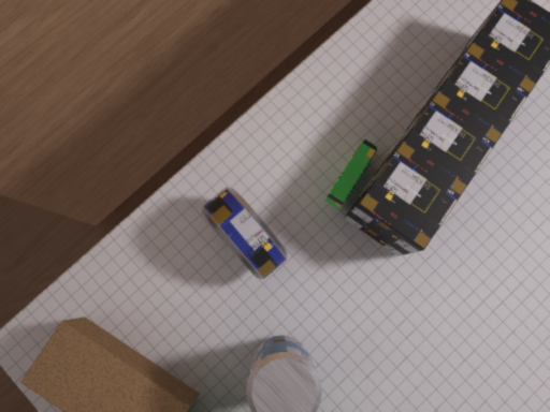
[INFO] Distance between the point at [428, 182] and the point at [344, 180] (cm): 7.8
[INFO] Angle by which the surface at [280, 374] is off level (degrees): 0
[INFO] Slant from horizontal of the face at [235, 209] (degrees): 21
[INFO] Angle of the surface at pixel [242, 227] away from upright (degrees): 90
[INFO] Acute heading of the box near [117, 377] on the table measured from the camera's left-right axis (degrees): 32
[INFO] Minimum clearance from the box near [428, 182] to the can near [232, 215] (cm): 6.7
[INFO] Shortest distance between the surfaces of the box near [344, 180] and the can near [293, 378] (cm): 13.1
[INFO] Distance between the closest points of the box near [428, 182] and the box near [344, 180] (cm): 0.9
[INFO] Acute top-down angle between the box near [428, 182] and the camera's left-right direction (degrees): 54
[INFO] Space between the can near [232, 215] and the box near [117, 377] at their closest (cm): 11.8
